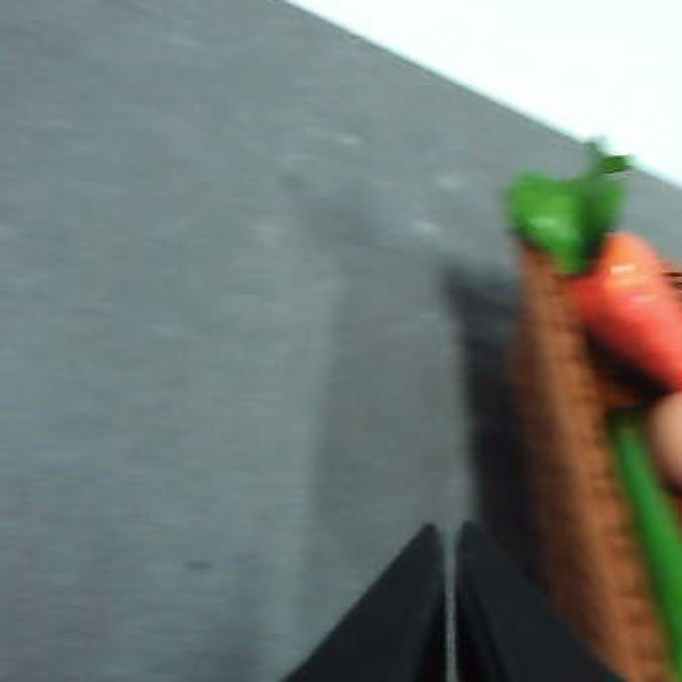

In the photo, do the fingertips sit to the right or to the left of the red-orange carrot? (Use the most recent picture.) left
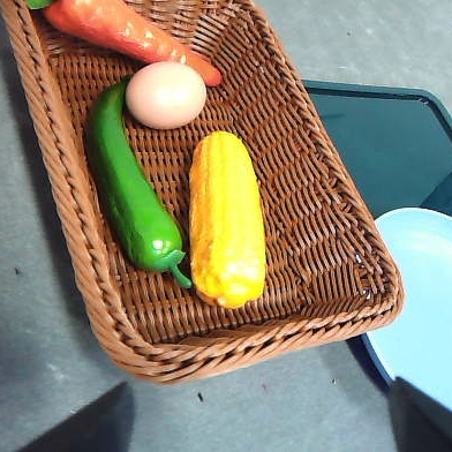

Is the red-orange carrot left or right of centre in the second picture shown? left
